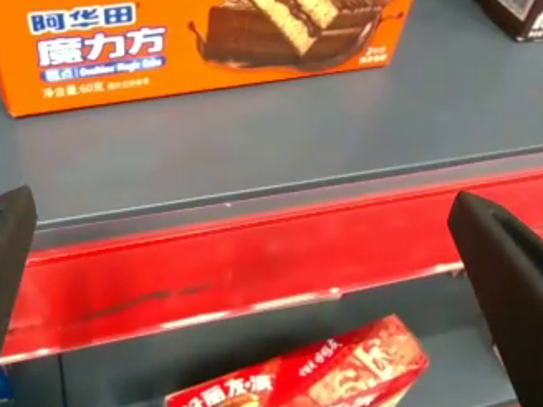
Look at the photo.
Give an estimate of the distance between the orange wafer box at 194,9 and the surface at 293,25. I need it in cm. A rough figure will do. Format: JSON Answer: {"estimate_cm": 5}
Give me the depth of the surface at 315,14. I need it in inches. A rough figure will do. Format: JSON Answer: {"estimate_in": 9}
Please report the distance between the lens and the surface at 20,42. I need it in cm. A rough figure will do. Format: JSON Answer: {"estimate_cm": 19}
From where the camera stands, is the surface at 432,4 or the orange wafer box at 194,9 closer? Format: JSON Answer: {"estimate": "orange wafer box at 194,9"}
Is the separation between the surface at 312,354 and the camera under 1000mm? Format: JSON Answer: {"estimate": true}
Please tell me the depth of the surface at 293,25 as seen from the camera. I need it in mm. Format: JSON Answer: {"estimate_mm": 237}
